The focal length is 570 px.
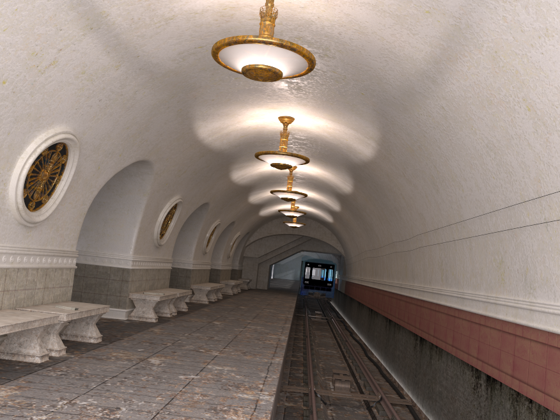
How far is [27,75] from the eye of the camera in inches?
211

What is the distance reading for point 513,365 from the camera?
5.92 metres

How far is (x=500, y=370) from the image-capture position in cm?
629

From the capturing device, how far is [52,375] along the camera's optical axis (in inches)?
219

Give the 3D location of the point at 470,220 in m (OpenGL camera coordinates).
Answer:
(2.49, -0.13, -7.42)

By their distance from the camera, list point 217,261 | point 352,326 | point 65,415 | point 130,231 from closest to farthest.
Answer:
point 65,415
point 130,231
point 217,261
point 352,326

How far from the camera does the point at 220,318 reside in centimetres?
1284

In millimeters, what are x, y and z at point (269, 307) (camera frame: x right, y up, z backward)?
(-334, -3090, -17840)

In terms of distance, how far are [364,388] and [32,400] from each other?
833cm

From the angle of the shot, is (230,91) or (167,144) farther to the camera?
(167,144)

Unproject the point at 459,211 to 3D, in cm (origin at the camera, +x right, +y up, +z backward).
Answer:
(246, -2, -780)

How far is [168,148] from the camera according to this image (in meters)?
9.84

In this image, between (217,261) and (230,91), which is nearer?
(230,91)

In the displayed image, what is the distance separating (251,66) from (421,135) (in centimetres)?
321

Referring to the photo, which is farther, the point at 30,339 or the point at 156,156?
the point at 156,156

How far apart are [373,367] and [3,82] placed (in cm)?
1192

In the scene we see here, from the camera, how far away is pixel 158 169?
10.3 metres

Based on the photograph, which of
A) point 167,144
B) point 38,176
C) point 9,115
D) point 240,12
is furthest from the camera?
point 167,144

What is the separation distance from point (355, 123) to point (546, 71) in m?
5.14

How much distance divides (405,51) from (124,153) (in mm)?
4533

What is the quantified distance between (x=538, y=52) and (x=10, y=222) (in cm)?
547

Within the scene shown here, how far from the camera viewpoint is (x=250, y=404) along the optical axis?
17.2 feet

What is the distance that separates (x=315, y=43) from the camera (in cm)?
680
